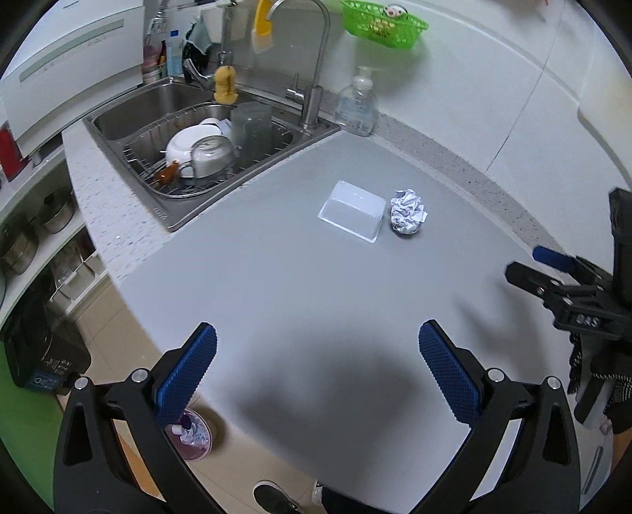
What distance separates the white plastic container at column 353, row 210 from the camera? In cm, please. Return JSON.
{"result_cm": 28.0}
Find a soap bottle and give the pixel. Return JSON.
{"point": [355, 105]}
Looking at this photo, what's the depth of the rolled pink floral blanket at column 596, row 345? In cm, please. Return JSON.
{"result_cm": null}
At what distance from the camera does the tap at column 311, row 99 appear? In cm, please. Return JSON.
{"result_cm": 39.8}
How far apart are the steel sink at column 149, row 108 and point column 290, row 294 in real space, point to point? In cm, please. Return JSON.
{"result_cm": 89.3}
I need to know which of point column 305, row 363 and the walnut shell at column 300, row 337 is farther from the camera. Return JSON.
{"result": null}
